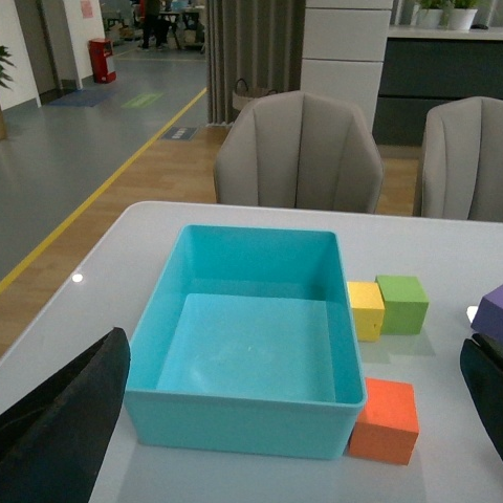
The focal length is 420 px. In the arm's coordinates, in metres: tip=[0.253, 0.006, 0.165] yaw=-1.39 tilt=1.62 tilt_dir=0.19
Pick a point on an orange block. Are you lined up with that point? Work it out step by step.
Orange block: at (386, 430)
Where the gripper would land if lowered vertically: below the picture
Offset right in the picture ~ 0.129 m
Offset up in the picture ~ 0.206 m
Picture right, in the arm's axes = (cos(yaw), sin(yaw)) = (cos(-1.39), sin(-1.39)) = (0.180, -0.984)
Picture up, in the arm's axes = (-sin(yaw), cos(yaw)) = (0.984, 0.180)
Move = offset right * picture right + offset up * picture up = 0.129 * (0.180, -0.984) + 0.206 * (0.984, 0.180) = (0.226, -0.090) m
Goal = tip + move = (0.253, 0.006) + (0.226, -0.090) = (0.479, -0.084) m
Length of the move = sqrt(0.226**2 + (-0.090)**2) = 0.243 m
Lined up (within 0.02 m)? 0.243 >= 0.02, so no
